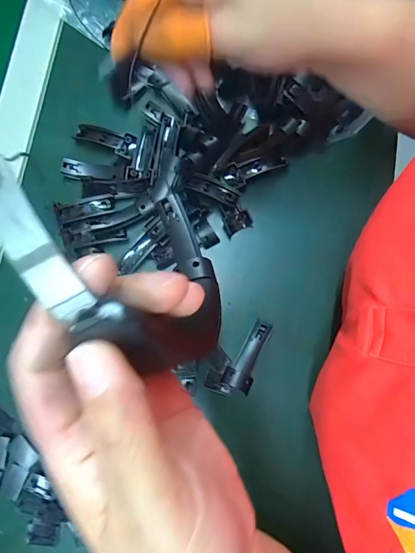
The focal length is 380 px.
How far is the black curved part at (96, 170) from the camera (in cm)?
35.6
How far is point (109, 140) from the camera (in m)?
0.36
